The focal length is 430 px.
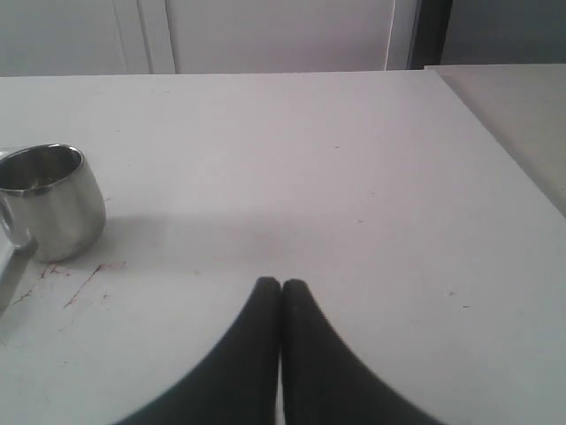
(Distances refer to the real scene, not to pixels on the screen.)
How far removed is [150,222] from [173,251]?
5.0 cm

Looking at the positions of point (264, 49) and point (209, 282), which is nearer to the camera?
point (209, 282)

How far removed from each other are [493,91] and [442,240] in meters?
0.394

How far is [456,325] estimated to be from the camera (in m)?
0.313

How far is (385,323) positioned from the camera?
316 millimetres

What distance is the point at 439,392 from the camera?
27.2 centimetres

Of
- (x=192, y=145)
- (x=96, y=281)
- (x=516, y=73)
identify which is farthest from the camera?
(x=516, y=73)

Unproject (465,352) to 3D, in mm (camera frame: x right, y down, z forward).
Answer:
(123, 108, 295)

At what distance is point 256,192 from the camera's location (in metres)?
0.456

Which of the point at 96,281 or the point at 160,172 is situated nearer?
the point at 96,281

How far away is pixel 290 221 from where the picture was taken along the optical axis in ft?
1.362

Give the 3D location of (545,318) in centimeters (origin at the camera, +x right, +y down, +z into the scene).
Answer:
(18.9, 9.1, 31.6)

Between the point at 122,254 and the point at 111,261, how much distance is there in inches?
0.43

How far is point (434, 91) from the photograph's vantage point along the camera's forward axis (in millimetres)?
660

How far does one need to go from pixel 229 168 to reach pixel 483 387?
0.325 m

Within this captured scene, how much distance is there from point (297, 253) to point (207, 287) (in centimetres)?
8.2

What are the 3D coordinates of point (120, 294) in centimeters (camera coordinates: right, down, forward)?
(-12.7, 8.1, 34.7)

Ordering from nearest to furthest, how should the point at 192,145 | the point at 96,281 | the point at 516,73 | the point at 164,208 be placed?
the point at 96,281, the point at 164,208, the point at 192,145, the point at 516,73

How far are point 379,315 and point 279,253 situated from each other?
10.0cm

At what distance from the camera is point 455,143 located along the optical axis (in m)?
0.527

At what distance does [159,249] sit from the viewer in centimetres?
38.8

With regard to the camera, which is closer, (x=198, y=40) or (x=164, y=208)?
(x=164, y=208)

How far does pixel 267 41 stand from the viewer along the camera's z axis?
3.218ft
